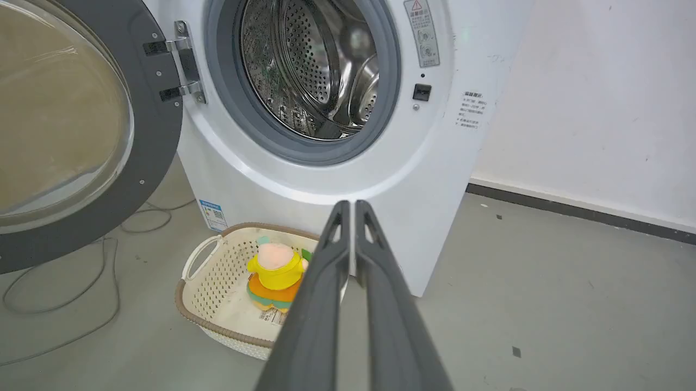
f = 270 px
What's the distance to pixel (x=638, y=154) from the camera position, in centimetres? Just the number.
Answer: 73.0
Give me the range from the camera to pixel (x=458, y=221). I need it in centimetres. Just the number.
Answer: 86.0
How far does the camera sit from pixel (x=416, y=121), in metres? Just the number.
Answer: 0.399
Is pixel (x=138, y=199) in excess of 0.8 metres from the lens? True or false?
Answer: False
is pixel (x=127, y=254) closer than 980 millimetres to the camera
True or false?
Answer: True
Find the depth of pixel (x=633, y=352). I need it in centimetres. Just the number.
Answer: 54.8
